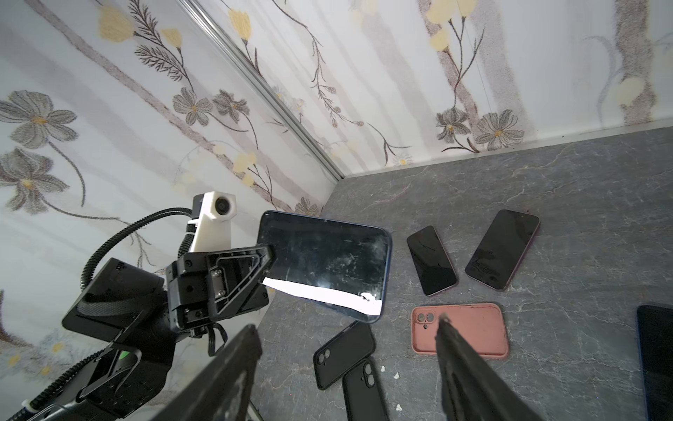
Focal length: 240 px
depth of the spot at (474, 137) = 61.6 centimetres
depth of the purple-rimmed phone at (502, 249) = 42.6 centimetres
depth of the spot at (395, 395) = 40.3 centimetres
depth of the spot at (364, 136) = 79.6 centimetres
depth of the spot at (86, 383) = 26.2 centimetres
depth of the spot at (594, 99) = 44.5 centimetres
